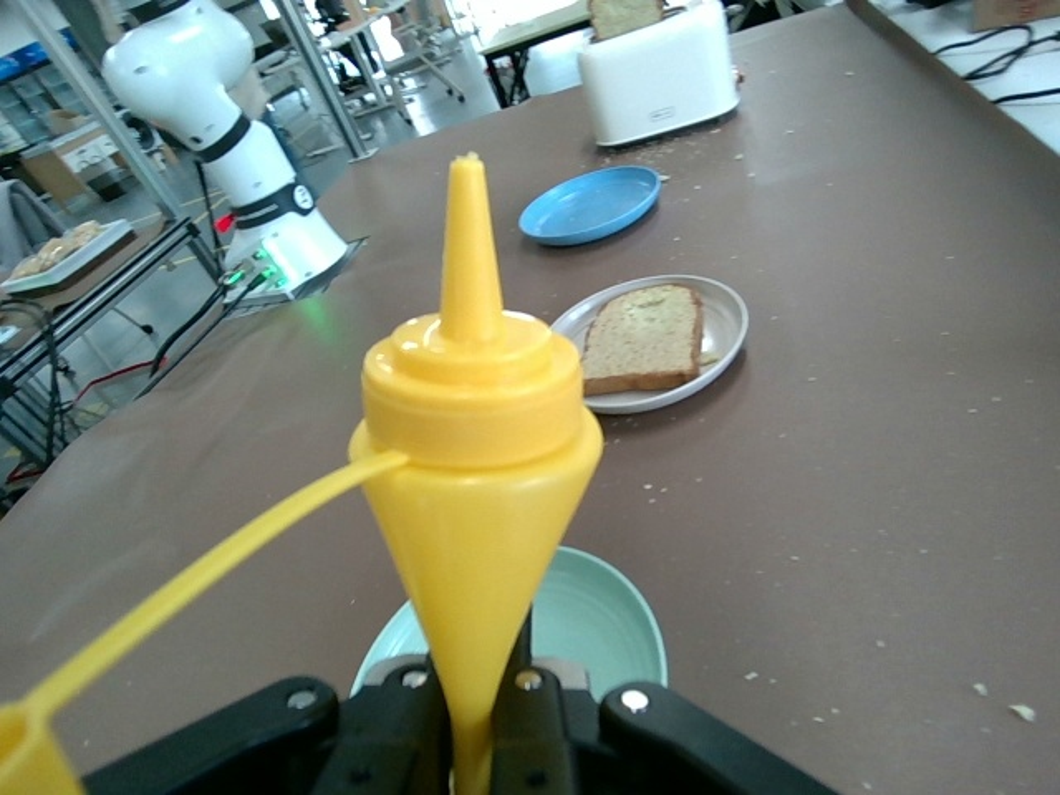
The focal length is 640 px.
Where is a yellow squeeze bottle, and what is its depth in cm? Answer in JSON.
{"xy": [472, 385], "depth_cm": 10.4}
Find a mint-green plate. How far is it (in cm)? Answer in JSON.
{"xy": [593, 621], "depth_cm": 40.3}
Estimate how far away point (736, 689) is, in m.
0.352
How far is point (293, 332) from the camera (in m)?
0.925
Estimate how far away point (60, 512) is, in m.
0.746
